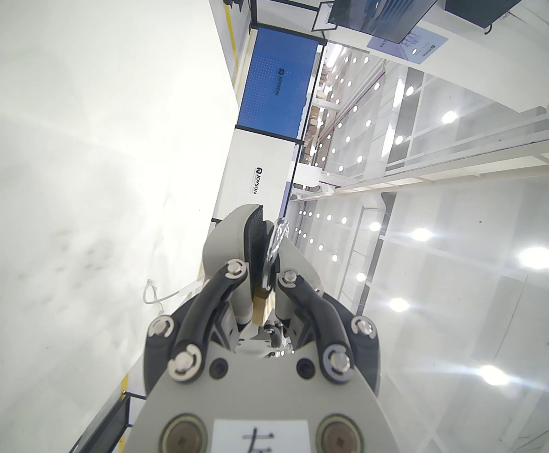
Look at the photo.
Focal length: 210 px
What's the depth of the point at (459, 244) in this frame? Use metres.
Roughly 4.158 metres.
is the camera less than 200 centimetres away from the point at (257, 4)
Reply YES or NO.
NO.
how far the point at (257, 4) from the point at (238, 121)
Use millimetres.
Roughly 1488 millimetres.
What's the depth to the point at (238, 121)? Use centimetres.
Roughly 306.6 centimetres.
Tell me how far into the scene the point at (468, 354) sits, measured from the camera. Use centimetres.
Roughly 378.8 centimetres.
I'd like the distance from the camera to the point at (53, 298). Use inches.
Roughly 6.0 inches.
